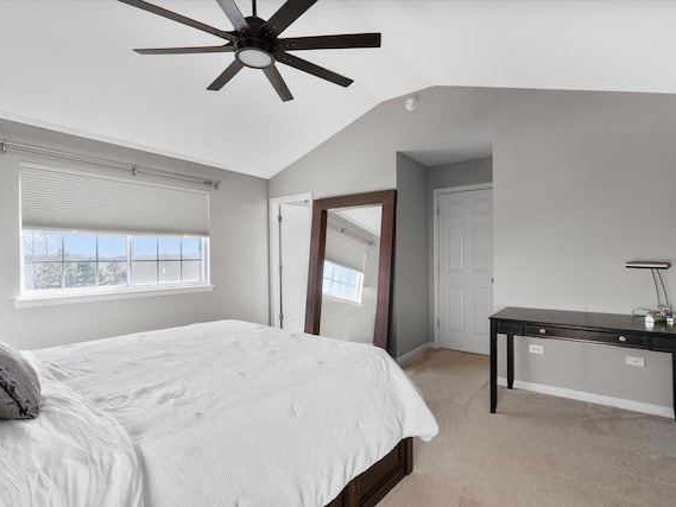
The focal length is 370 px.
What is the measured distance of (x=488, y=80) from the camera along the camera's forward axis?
3246mm

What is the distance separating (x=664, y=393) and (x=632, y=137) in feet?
6.35

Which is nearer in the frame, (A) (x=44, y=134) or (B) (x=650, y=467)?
(B) (x=650, y=467)

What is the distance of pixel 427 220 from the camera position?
15.7ft

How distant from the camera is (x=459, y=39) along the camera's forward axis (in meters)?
2.66

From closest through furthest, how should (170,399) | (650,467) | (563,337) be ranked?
1. (170,399)
2. (650,467)
3. (563,337)

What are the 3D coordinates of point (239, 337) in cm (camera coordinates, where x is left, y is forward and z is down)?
(64, 244, 55)

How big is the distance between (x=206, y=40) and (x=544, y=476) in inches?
143

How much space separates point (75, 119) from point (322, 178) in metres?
2.52

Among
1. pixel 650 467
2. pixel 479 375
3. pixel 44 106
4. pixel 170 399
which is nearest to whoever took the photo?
pixel 170 399

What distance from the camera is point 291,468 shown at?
4.40ft

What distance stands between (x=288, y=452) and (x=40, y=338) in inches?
121

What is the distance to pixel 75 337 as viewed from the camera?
3.50m

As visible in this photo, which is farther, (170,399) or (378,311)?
(378,311)

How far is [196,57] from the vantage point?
9.93 feet

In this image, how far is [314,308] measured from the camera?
4.54 meters

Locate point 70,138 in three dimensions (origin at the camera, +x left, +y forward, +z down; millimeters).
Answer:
(2429, 3458, -1048)

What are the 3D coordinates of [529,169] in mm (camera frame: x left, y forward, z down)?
(-1688, 3268, -744)

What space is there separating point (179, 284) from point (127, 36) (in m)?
2.55

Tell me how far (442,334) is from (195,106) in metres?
3.79

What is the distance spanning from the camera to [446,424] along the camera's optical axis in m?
2.67

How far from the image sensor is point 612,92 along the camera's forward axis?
2.87m
